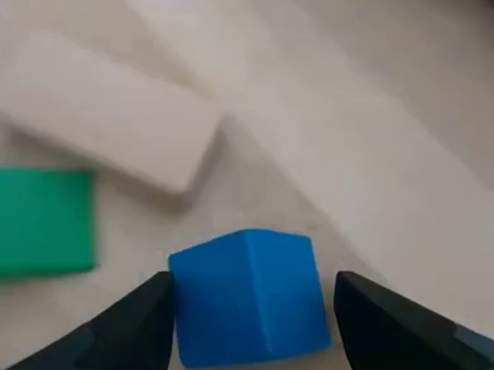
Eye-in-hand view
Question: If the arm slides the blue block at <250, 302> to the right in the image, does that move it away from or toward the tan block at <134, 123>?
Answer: Away from.

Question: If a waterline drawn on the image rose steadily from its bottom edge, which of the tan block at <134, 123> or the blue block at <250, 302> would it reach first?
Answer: The blue block.

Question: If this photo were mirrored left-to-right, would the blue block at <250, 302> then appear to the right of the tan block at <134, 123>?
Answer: No.

